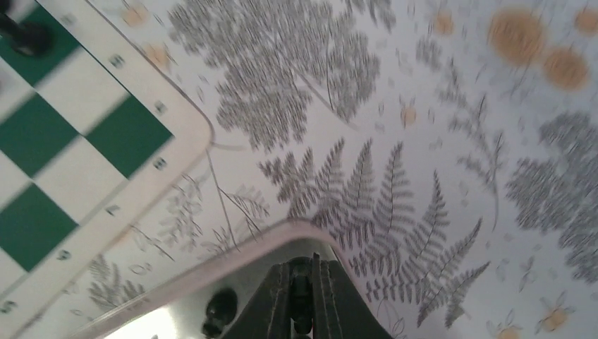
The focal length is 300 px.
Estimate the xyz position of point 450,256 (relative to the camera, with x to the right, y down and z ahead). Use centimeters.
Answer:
(9.5, 5.3, 19.1)

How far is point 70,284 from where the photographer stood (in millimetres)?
171

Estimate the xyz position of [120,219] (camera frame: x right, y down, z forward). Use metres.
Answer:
(-0.104, 0.028, 0.174)

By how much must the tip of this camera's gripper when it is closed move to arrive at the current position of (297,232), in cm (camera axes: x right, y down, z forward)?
(-0.3, 0.2, 8.6)

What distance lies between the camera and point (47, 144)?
17.3cm

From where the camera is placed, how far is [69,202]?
0.172m

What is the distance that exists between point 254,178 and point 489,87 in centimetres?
16.5

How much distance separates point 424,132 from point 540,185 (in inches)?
3.43

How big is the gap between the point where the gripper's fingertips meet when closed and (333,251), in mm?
91

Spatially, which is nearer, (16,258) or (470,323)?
(16,258)

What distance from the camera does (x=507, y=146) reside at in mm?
198

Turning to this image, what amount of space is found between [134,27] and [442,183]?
21.4 centimetres

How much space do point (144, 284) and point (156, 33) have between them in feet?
0.490

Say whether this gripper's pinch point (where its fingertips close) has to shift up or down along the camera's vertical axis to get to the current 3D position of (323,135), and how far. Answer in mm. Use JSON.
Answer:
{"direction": "up", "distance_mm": 56}

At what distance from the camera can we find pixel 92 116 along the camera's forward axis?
176 millimetres

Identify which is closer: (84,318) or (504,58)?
(84,318)

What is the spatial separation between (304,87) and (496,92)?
128mm

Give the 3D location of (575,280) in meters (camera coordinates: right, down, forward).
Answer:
(0.181, 0.071, 0.197)

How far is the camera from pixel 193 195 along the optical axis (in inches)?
7.06

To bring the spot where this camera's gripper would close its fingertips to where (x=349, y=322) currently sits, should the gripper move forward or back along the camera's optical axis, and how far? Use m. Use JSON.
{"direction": "back", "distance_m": 0.037}

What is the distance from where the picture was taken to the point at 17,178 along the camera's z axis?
0.560ft

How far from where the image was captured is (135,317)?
170mm

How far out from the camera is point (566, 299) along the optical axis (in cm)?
19.6

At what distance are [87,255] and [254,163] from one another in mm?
109
